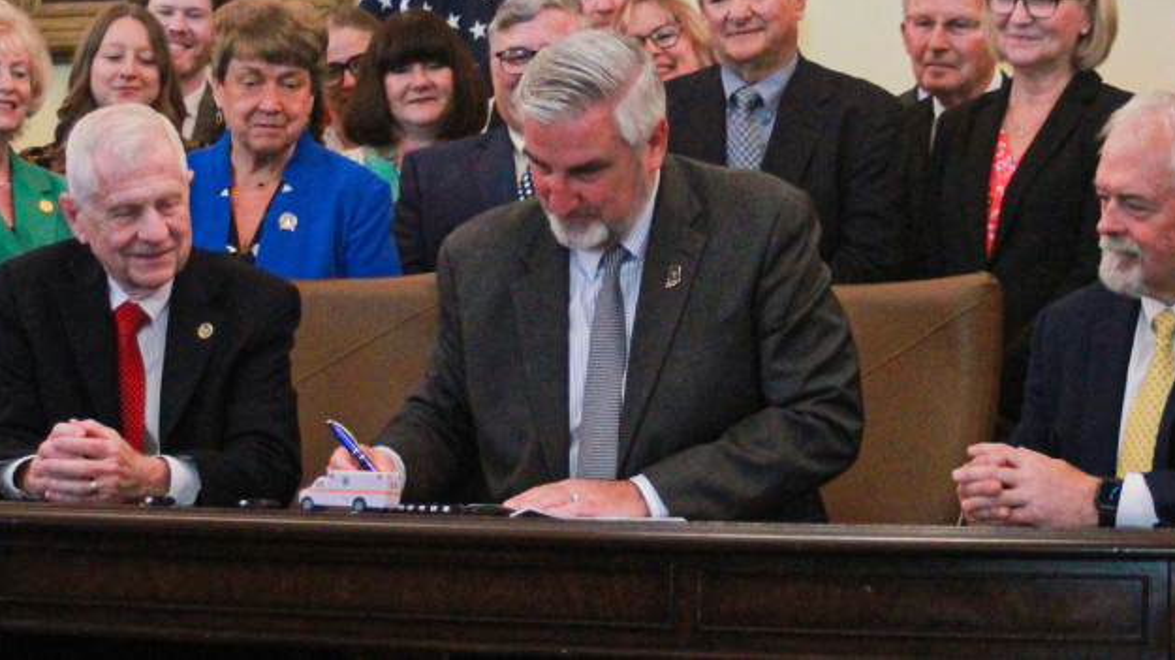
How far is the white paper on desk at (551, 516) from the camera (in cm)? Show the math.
Endpoints: (507, 512), (687, 519)
Actual size ≈ 28.1 cm
Size in pixels = √((687 − 507)² + (519 − 512)²) = 180 px
Focal length ≈ 1940 px
Depth = focal length × actual size ÷ size in pixels = 1940 × 28.1 ÷ 180 = 302.9 cm
